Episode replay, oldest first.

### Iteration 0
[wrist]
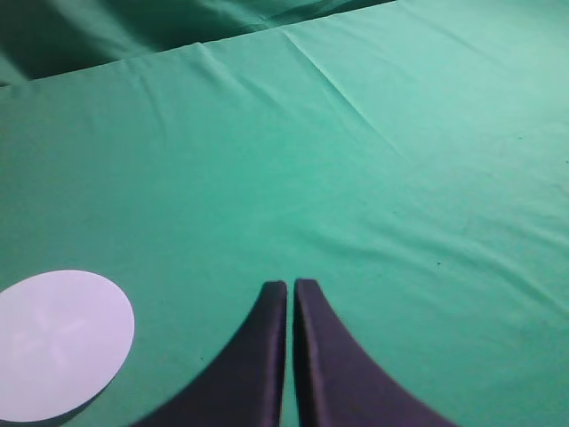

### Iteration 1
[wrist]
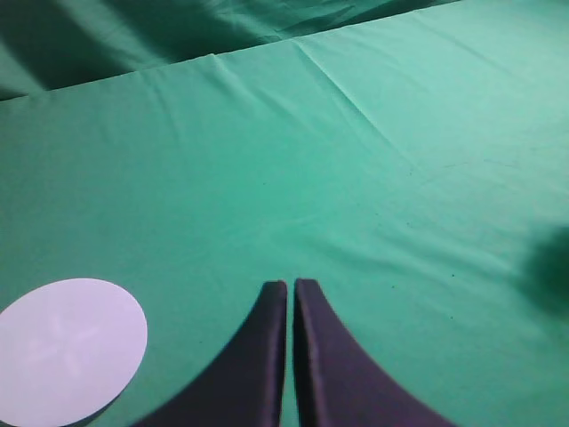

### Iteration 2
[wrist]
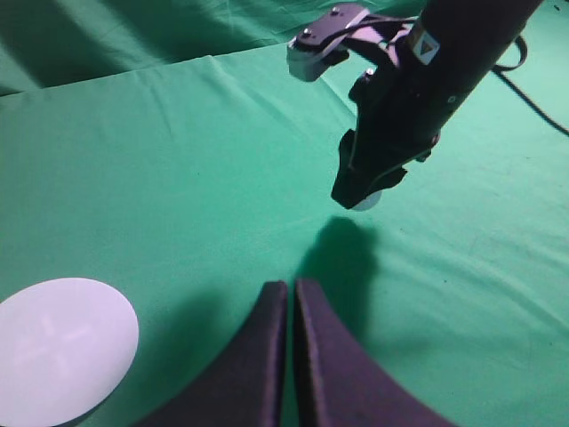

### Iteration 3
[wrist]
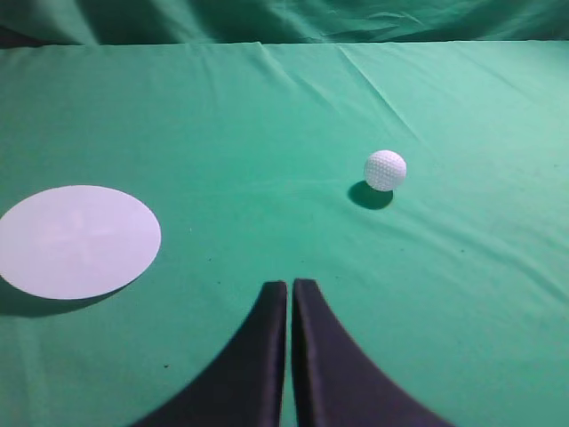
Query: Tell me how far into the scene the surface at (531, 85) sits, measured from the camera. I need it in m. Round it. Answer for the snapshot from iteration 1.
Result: Approximately 0.52 meters.
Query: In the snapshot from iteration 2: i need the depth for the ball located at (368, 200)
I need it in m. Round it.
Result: Approximately 0.35 meters.
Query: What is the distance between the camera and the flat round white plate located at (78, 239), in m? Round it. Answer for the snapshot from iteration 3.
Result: Approximately 0.32 meters.
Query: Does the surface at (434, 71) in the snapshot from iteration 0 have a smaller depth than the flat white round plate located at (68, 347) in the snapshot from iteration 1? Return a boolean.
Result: False
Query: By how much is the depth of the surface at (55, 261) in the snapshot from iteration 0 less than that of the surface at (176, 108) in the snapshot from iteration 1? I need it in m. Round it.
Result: 0.15 meters.
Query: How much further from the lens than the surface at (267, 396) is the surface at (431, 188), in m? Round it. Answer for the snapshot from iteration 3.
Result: Approximately 0.35 meters.
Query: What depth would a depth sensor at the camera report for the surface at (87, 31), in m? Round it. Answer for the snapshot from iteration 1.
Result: Approximately 0.52 meters.
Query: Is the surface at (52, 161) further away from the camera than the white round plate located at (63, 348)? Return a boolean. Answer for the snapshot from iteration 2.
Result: True
